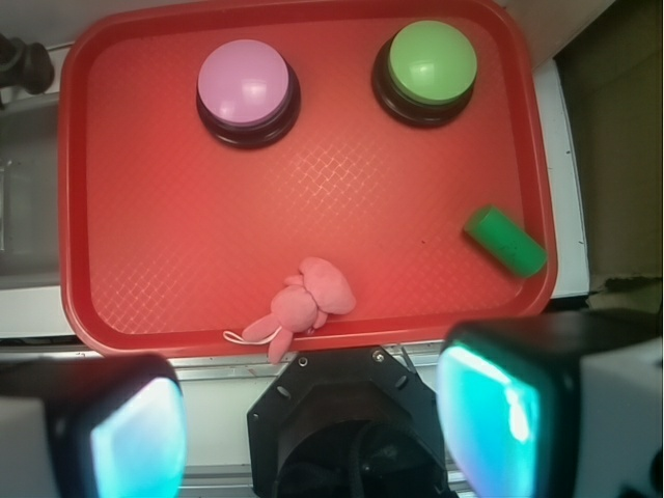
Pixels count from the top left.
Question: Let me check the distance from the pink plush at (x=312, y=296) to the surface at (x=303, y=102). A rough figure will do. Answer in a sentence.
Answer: The distance from the pink plush at (x=312, y=296) to the surface at (x=303, y=102) is 16 centimetres.

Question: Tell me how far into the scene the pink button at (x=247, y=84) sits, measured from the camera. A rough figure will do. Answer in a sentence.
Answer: From the look of it, the pink button at (x=247, y=84) is 26 centimetres from the camera.

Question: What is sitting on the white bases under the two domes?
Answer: The bases are black, not white; they hold domed buttons.

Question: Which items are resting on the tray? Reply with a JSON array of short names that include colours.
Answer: ["pink domed button", "green domed button", "green cylinder", "pink plush toy"]

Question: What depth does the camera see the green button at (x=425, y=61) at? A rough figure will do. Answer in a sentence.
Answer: The distance between the lens and the green button at (x=425, y=61) is 26 centimetres.

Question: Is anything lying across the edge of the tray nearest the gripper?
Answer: Yes, something soft is.

